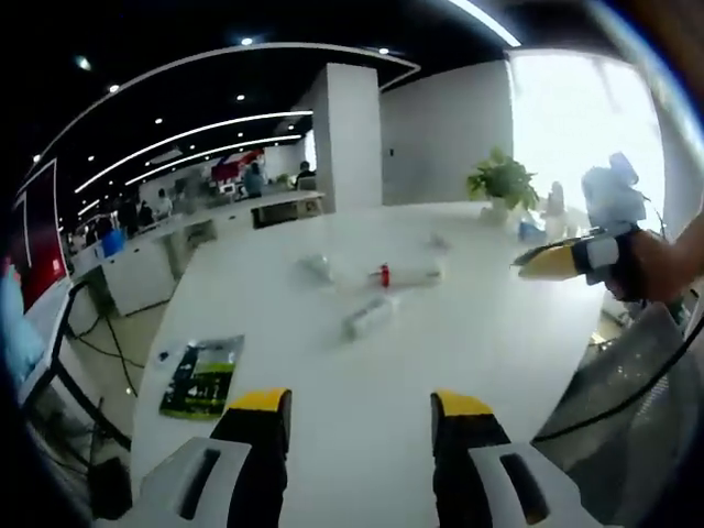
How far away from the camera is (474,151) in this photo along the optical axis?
2138 millimetres

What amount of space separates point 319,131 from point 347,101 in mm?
520

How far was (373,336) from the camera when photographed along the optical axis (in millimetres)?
332

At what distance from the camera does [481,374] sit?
249mm

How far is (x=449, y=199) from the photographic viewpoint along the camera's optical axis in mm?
2709

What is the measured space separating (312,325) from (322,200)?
2.785 meters

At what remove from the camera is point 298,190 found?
10.894 feet

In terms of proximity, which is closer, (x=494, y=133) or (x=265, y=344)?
(x=265, y=344)

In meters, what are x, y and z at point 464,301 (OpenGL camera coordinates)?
(0.183, -0.027, -0.394)

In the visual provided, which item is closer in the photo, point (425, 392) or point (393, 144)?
point (425, 392)

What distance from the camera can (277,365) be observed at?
0.284 metres

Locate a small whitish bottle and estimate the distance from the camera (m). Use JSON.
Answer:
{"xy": [316, 265], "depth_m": 0.563}

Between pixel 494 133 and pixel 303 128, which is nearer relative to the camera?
pixel 494 133

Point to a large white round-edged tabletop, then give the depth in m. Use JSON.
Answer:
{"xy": [363, 418], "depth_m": 0.215}

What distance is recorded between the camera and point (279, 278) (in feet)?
1.686

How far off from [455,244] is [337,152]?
2284mm

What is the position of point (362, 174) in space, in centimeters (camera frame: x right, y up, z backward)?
(-1.2, 137.8, -261.5)

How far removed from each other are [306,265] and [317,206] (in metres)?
2.228

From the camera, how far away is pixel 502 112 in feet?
5.385
